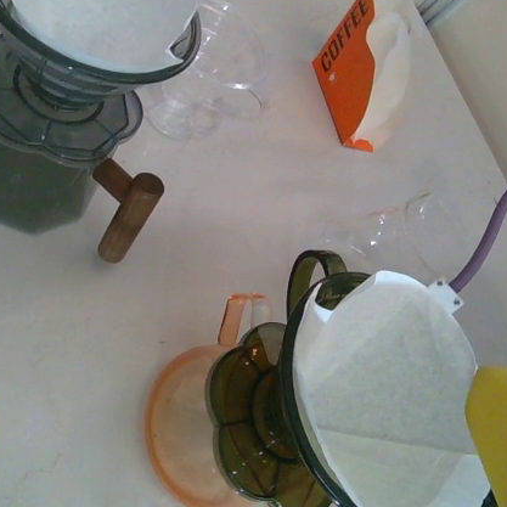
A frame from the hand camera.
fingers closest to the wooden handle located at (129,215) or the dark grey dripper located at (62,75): The dark grey dripper
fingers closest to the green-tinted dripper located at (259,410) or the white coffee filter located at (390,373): The white coffee filter
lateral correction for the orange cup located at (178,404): Left 3 centimeters
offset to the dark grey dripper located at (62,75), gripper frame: Left 7 centimeters; up 4 centimeters; forward 14 centimeters
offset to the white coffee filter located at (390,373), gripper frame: Right 6 centimeters; down 6 centimeters; forward 7 centimeters
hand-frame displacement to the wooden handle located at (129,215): Left 6 centimeters; down 5 centimeters; forward 19 centimeters
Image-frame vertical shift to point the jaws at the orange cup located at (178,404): Down
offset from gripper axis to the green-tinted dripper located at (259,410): Right 2 centimeters; down 13 centimeters
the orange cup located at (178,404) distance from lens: 32 centimeters
